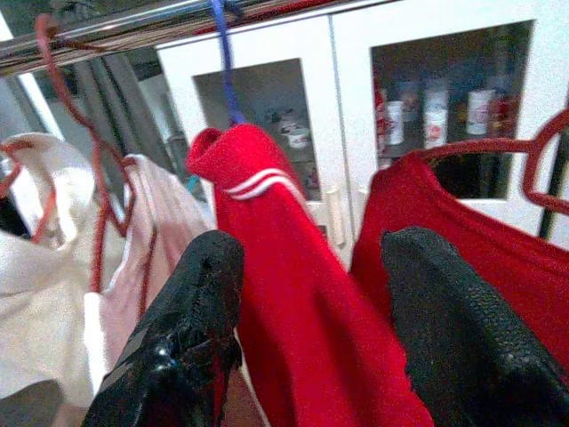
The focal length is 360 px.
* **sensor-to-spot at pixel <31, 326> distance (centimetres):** 28.1
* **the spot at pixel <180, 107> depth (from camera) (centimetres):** 78.8
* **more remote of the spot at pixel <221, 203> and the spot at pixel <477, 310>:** spot at pixel <221, 203>
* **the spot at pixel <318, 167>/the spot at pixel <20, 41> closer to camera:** spot at pixel <20, 41>
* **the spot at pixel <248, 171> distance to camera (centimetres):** 18.2
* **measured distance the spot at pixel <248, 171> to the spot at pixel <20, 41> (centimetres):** 14.7
